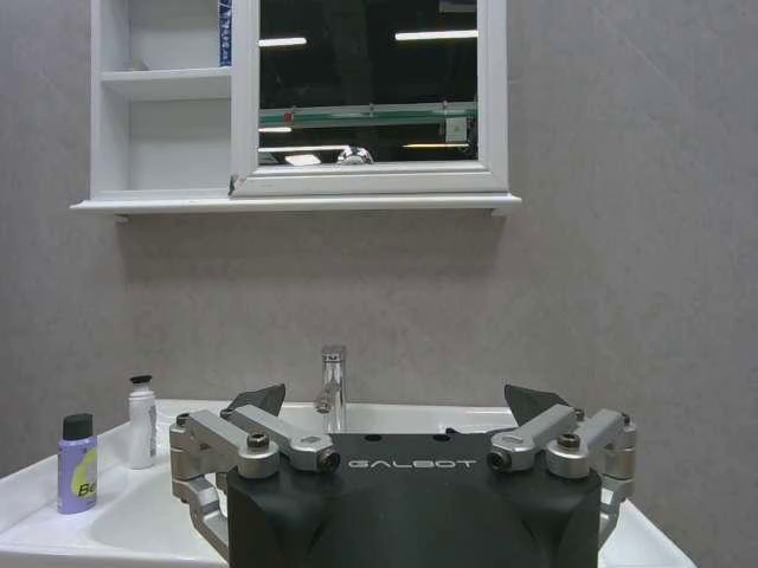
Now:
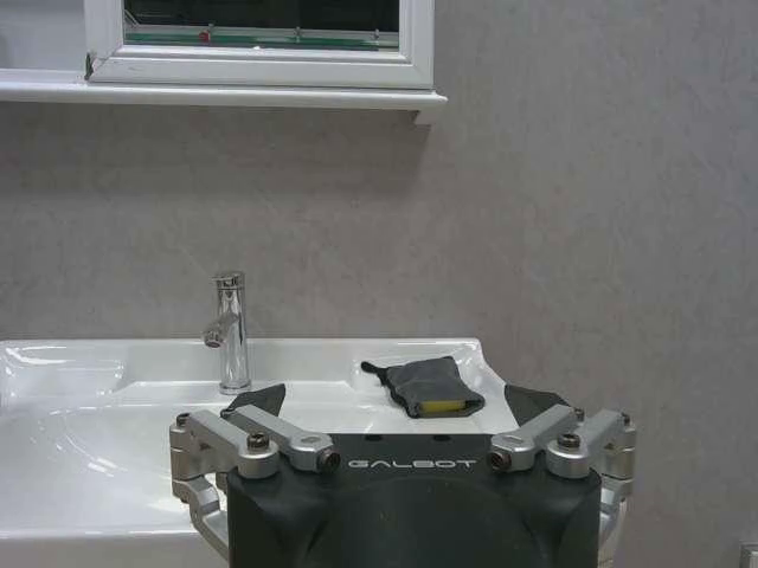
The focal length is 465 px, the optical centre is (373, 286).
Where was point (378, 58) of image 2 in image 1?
[460, 168]
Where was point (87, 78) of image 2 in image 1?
[230, 194]
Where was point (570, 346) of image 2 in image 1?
[647, 418]
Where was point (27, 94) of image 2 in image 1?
[186, 208]
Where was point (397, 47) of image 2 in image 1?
[476, 159]
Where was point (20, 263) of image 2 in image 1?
[164, 335]
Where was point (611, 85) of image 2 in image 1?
[675, 175]
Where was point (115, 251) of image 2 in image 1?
[237, 326]
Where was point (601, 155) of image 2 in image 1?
[668, 238]
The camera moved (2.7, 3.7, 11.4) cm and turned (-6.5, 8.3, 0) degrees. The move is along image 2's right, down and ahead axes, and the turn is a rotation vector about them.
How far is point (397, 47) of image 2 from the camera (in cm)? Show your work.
Same point in image 1: (476, 159)
Lens distortion: small
Without the rotation = (476, 159) rotated by (6.5, -8.3, 0) degrees = (410, 104)
Parallax in y = 104 - 47 = 57 px
Pixels from centre = 104 - 286 = -182 px
Depth = (focal length * move down - pixels from centre * move ahead) / parallax = (465 * 3.7 - (-182) * 11.4) / 57 = (1720.5 - (-2074.8)) / 57 = 3795.3 / 57 = 66.6 cm
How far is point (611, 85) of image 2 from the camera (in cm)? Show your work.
Same point in image 1: (675, 175)
Lens distortion: small
Without the rotation = (675, 175) rotated by (6.5, -8.3, 0) degrees = (595, 129)
Parallax in y = 129 - 85 = 44 px
Pixels from centre = 129 - 286 = -157 px
Depth = (focal length * move down - pixels from centre * move ahead) / parallax = (465 * 3.7 - (-157) * 11.4) / 44 = (1720.5 - (-1789.8)) / 44 = 3510.3 / 44 = 79.8 cm
